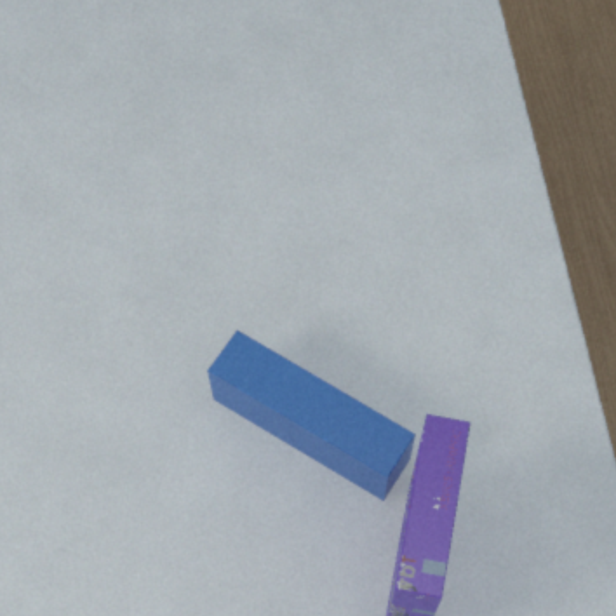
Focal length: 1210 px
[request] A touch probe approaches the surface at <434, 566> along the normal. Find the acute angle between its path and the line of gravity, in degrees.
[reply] 0°.
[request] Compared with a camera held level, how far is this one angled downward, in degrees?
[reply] 64°.
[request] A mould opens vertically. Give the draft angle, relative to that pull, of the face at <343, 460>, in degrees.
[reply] 1°.
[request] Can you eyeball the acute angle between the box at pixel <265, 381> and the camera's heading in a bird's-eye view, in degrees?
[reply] 57°.
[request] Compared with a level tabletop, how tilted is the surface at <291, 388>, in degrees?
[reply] 0°.
